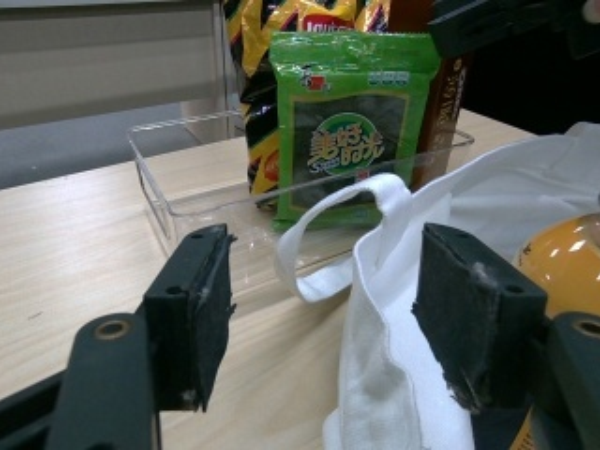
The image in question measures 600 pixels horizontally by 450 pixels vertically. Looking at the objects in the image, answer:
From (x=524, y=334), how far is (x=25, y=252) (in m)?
0.359

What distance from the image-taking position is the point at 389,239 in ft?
0.592

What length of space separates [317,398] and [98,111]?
145.4 cm

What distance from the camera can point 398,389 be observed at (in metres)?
0.127

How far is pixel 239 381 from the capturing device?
0.235 metres

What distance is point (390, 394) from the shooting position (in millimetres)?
129

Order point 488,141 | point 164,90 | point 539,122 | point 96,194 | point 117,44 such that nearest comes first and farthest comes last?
point 96,194 < point 488,141 < point 539,122 < point 117,44 < point 164,90

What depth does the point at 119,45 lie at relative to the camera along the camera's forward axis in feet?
4.360

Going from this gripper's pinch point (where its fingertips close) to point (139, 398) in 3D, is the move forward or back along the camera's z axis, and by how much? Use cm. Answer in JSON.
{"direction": "back", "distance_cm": 6.1}

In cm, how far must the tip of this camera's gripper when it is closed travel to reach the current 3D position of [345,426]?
6.7

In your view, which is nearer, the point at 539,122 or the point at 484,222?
the point at 484,222

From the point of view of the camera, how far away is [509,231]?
0.288 meters

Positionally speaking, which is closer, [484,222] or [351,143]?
[484,222]

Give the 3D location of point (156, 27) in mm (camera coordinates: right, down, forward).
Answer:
(-486, -671, 1366)

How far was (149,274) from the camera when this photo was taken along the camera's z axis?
306 mm

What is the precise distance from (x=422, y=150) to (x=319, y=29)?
0.121m

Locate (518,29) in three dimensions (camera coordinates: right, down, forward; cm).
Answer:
(11.9, -10.7, 22.3)

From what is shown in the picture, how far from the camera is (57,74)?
50.02 inches

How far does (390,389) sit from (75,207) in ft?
1.145

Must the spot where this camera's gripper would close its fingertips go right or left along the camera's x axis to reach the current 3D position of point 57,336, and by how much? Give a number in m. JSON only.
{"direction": "left", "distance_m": 0.162}

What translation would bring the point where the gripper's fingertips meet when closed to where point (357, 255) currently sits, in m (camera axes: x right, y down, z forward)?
(0.015, 0.005, 0.048)

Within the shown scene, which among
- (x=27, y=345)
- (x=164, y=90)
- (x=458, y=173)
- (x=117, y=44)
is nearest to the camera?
(x=458, y=173)

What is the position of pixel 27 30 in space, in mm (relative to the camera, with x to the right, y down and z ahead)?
(-804, -572, 1177)

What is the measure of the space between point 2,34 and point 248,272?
1.321m

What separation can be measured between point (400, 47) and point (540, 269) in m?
0.194

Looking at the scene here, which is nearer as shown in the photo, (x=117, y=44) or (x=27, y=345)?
(x=27, y=345)

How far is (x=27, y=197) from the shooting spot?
0.386 metres
